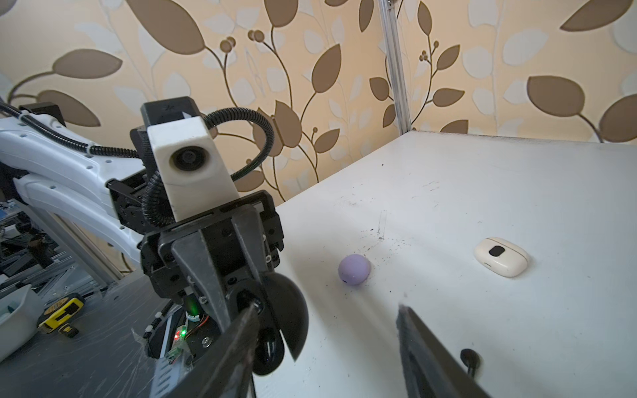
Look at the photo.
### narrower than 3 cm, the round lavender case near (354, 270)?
no

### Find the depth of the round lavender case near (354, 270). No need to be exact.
34 cm

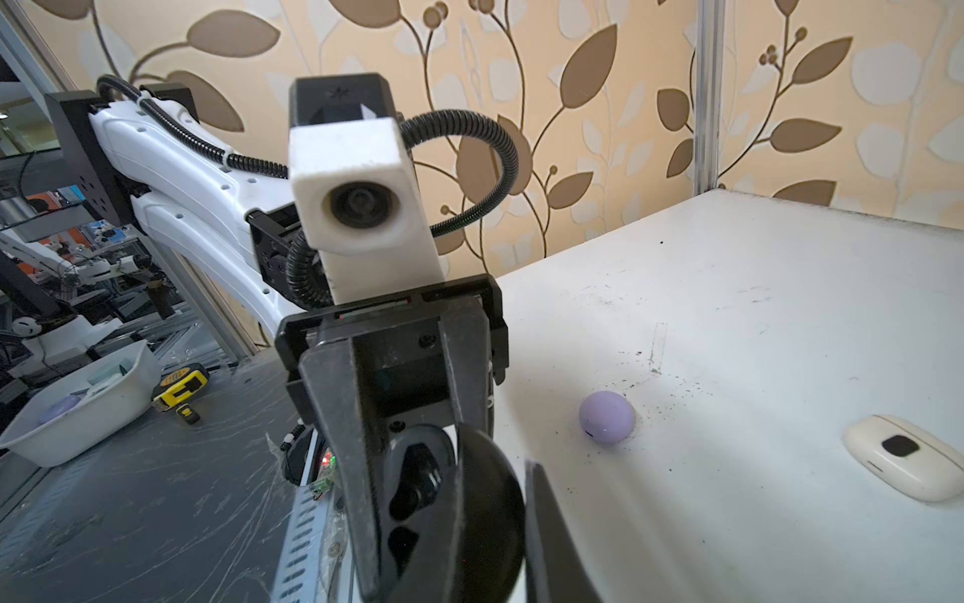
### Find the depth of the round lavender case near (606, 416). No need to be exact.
31 cm

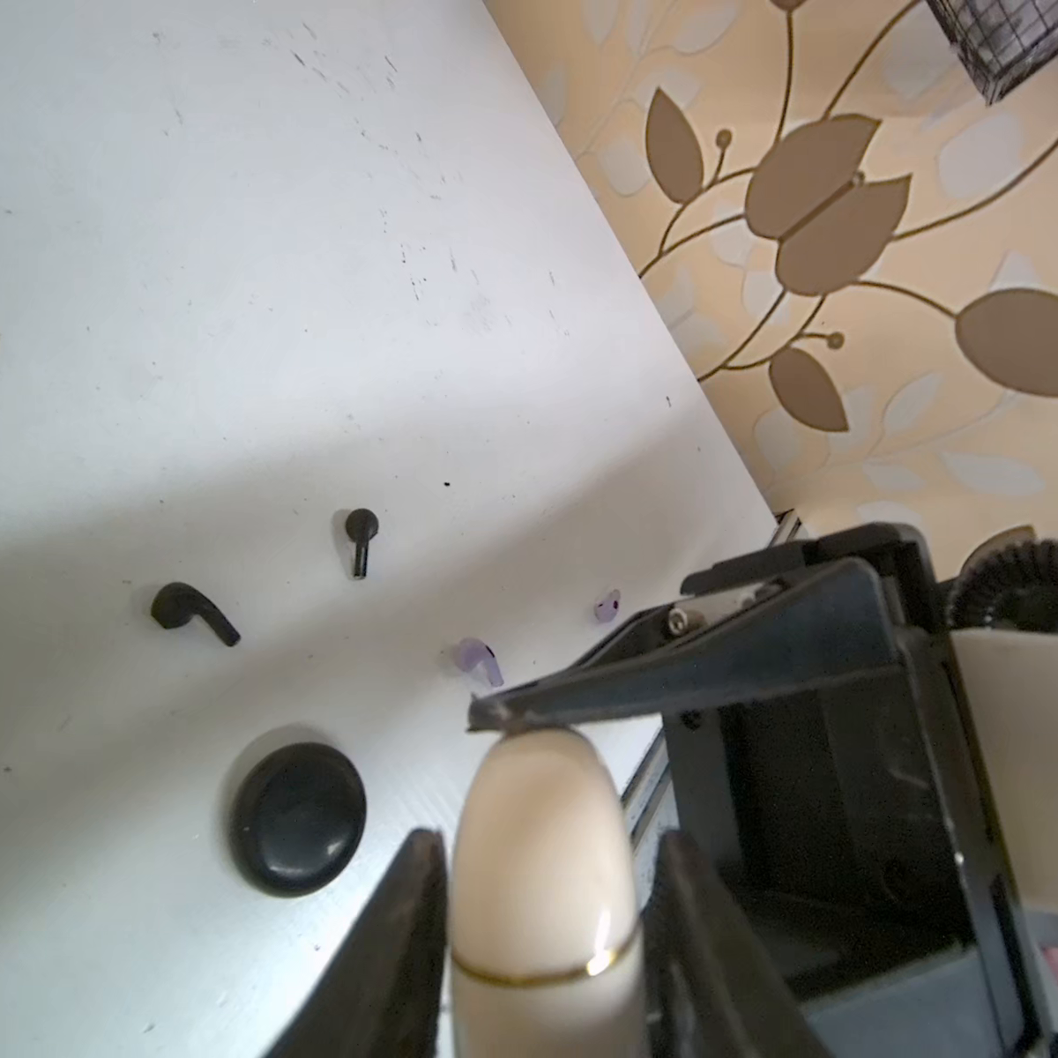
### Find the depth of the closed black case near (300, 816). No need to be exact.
21 cm

